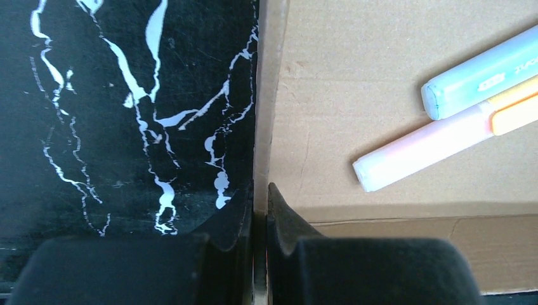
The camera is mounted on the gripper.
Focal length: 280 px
If the image were mistakenly rotated a full 360 degrees, which side of centre would the brown corrugated cardboard box at x=365, y=49 land on, right or left?
1) left 2) right
2)
The pink highlighter at x=497, y=115 would end up on which side, left or right, if the picture were turned through 180°?
1) left 2) right
1)
